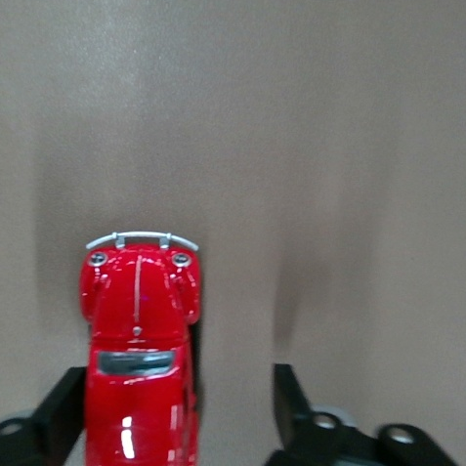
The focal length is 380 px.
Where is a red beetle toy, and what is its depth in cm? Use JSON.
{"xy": [140, 349], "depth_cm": 13.3}
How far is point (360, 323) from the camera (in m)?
0.17
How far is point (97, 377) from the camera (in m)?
0.13
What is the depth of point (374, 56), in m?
0.16
